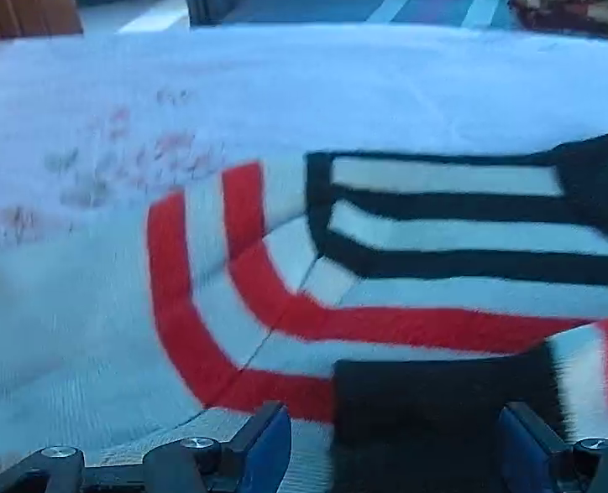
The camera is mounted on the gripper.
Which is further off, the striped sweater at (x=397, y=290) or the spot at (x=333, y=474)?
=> The striped sweater at (x=397, y=290)
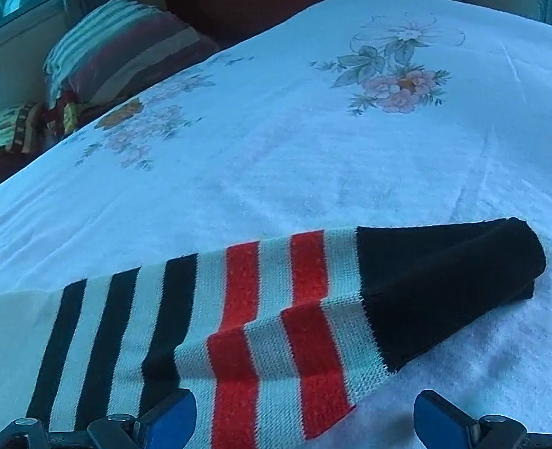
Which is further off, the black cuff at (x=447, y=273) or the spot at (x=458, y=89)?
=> The spot at (x=458, y=89)
